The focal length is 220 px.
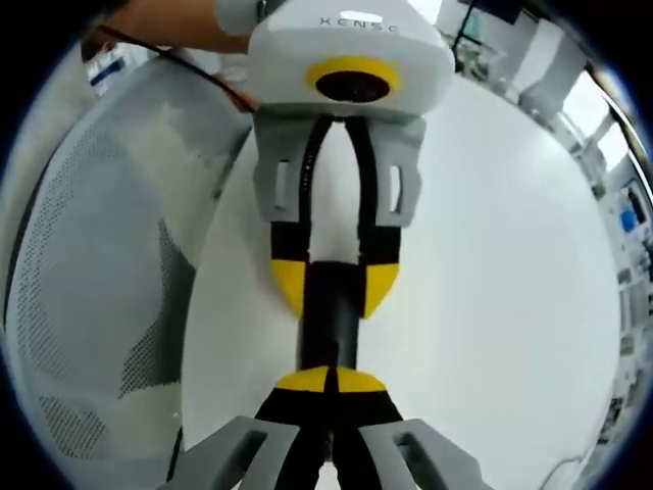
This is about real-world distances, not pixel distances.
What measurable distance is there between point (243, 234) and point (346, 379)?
144 millimetres

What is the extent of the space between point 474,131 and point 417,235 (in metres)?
0.283

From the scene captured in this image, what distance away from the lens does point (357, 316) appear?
15.3 cm

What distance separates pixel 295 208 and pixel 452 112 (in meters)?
0.382

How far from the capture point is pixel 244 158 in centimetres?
20.7

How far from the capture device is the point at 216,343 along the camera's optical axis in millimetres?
147

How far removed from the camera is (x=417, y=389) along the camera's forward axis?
0.145 metres

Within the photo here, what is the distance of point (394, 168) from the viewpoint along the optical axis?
212 millimetres

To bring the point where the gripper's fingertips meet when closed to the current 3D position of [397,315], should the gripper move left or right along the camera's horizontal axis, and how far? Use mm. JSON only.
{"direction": "right", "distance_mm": 45}

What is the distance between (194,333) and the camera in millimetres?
148

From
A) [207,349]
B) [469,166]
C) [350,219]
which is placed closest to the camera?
[207,349]

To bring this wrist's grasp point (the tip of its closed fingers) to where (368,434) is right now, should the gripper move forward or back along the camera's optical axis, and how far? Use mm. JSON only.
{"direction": "back", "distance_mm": 80}

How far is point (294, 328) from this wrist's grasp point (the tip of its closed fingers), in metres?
0.046

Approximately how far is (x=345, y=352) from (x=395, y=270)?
0.066m

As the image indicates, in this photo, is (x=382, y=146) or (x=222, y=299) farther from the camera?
(x=222, y=299)

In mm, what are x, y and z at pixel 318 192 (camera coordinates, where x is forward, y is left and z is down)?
(197, 8, -65)

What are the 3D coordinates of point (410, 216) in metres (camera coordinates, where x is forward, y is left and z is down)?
(0.118, -0.049, -0.026)

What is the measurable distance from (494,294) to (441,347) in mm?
86

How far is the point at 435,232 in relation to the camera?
0.191 meters

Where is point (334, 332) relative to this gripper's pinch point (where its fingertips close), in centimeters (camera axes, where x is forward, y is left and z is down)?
(1.6, 0.7, -0.6)

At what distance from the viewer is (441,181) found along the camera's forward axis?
0.214 metres

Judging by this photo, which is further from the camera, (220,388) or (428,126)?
(428,126)

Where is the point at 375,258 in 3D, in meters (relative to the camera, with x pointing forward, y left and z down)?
(0.128, -0.029, -0.001)

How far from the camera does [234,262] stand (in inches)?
6.67

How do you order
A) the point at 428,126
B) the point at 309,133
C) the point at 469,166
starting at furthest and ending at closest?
the point at 428,126 → the point at 469,166 → the point at 309,133

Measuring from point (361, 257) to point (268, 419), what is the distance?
103mm

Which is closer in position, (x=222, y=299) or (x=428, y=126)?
(x=222, y=299)
